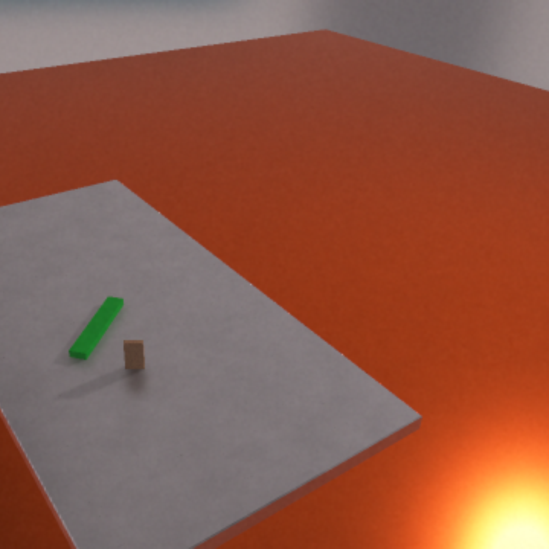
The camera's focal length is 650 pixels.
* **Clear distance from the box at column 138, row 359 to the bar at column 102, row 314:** 7 centimeters
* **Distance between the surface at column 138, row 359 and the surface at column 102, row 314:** 16 centimeters
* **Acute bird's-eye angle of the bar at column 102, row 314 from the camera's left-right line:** 80 deg
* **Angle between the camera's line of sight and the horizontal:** 32 deg
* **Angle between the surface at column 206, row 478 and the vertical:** 90 deg
